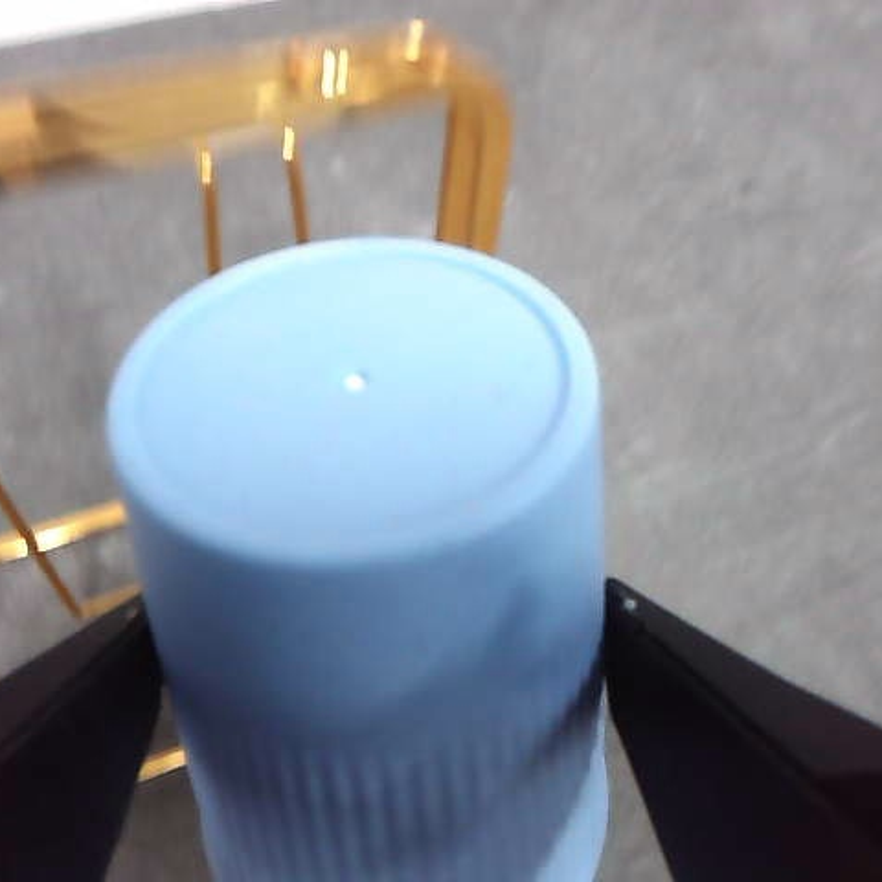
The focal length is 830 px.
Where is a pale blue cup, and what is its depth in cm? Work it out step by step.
Pixel: (355, 430)
Edges: (138, 565), (601, 558)
Size in pixels = √((601 − 138)² + (565 − 558)²) = 463 px
Real size ≈ 5.4 cm
Distance from the camera = focal length × real size ÷ size in pixels = 830 × 5.4 ÷ 463 = 9.7 cm
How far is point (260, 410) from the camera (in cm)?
9.2
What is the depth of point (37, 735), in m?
0.090
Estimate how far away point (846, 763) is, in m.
0.079
